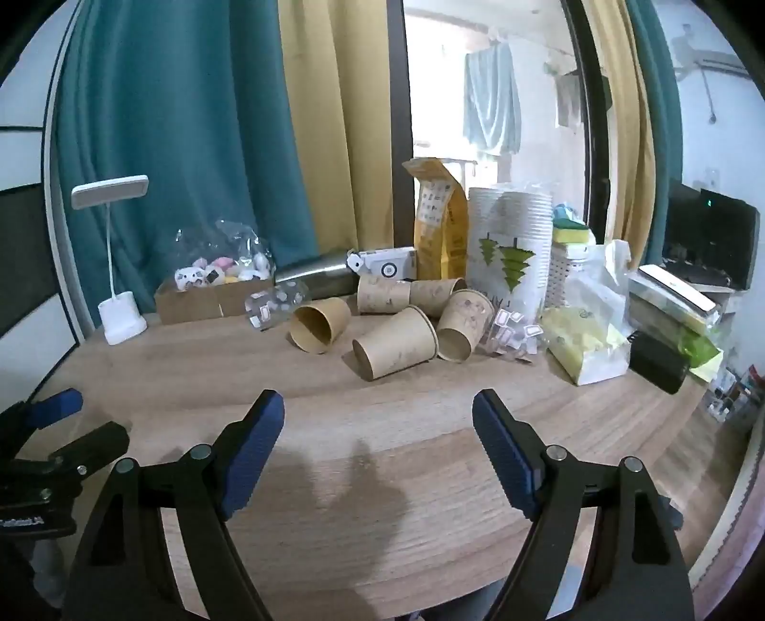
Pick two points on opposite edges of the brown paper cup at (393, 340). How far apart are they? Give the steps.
True size: about 6.2 cm
Edge pixels: (386, 320), (404, 368)
Size in pixels = sqrt((404 - 386)^2 + (368 - 320)^2) = 51 px
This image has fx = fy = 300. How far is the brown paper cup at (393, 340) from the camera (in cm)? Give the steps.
Depth = focal length * true size / size in pixels = 300 * 6.2 / 51 = 36.5 cm
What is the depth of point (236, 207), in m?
0.56
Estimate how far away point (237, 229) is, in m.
0.54
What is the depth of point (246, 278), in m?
0.54
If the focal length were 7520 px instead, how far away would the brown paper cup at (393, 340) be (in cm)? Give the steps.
Depth = focal length * true size / size in pixels = 7520 * 6.2 / 51 = 914.2 cm
